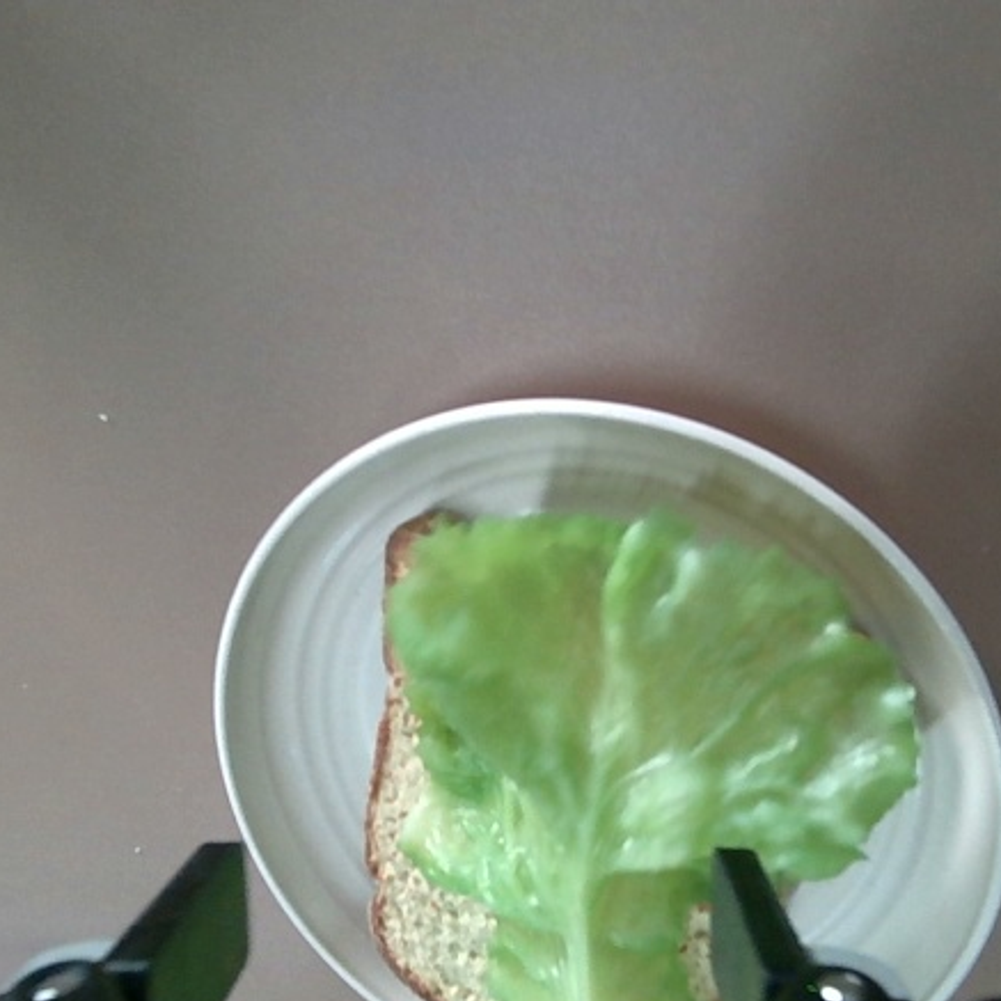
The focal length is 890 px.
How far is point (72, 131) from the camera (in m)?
0.230
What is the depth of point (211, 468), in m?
0.253
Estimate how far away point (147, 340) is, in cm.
24.5
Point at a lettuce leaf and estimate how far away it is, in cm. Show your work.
Location: (640, 697)
Edges: (409, 819), (911, 784)
Size in the image = √((911 − 409)² + (819 − 784)²) = 503 px
True size ≈ 11.8 cm
Depth = focal length × true size ÷ size in the image = 890 × 11.8 ÷ 503 = 20.9 cm
